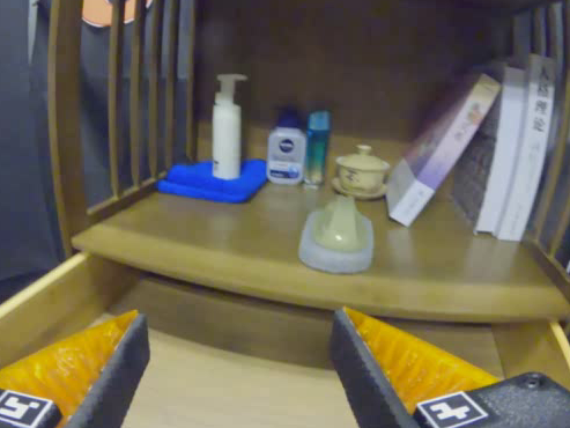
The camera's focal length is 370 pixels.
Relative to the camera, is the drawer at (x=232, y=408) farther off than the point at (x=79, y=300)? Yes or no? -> no
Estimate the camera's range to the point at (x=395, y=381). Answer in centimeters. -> 10.0 centimetres
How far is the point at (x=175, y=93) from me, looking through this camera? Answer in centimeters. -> 53.4 centimetres
